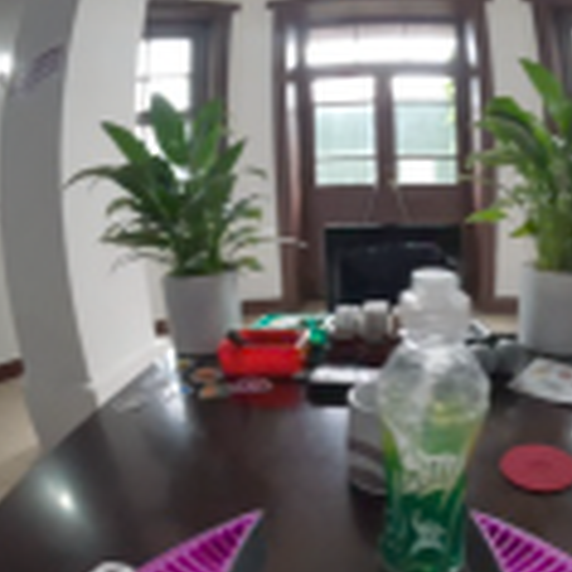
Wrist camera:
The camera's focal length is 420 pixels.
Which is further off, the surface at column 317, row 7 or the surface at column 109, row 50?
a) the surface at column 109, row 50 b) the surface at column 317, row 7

b

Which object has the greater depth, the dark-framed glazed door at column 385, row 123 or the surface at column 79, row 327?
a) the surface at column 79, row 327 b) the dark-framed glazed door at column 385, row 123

b

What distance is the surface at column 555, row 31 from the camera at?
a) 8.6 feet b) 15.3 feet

a

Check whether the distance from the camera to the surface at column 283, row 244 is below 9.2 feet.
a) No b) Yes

a

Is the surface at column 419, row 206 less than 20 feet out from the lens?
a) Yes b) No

a

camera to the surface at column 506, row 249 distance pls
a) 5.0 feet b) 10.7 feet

b

